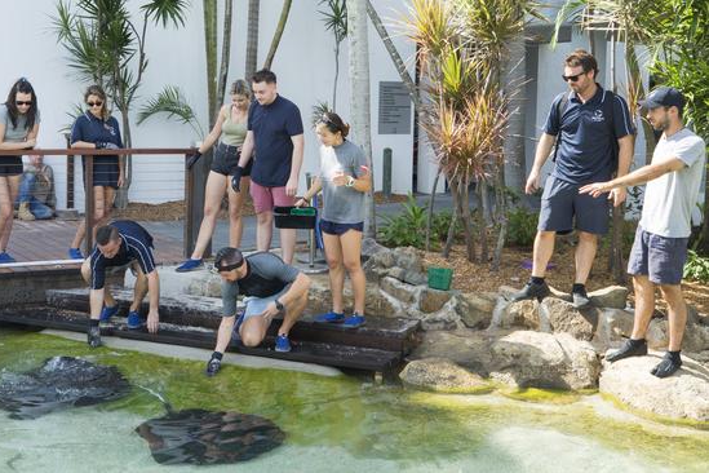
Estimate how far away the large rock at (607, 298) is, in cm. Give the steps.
Opposite edges: (588, 295), (627, 297)
Physical span ~ 27.9 cm
Span in pixels = sqrt((627 - 588)**2 + (297 - 295)**2) = 39 px
Focal length ~ 1040 px
Distance = focal length * physical span / span in pixels = 1040 * 27.9 / 39 = 744.0 cm
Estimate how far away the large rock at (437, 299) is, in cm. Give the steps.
Opposite edges: (419, 294), (452, 294)
Physical span ~ 24.4 cm
Span in pixels = 452 - 419 = 33 px
Distance = focal length * physical span / span in pixels = 1040 * 24.4 / 33 = 769.0 cm
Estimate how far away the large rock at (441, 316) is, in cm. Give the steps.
Opposite edges: (422, 327), (459, 314)
Physical span ~ 29.2 cm
Span in pixels = sqrt((459 - 422)**2 + (327 - 314)**2) = 39 px
Distance = focal length * physical span / span in pixels = 1040 * 29.2 / 39 = 778.7 cm
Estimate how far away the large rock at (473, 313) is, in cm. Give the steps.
Opposite edges: (455, 307), (495, 307)
Physical span ~ 29.2 cm
Span in pixels = 495 - 455 = 40 px
Distance = focal length * physical span / span in pixels = 1040 * 29.2 / 40 = 759.2 cm
